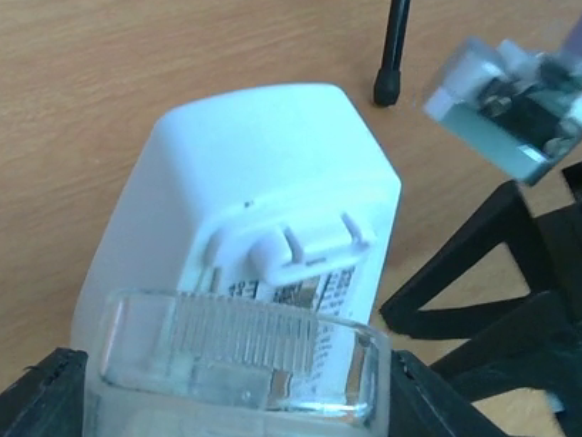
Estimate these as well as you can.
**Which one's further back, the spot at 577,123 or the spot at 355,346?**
The spot at 577,123

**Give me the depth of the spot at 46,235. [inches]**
11.3 inches

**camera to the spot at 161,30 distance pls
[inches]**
15.7 inches

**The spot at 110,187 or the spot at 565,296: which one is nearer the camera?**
The spot at 565,296

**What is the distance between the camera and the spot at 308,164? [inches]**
3.6 inches

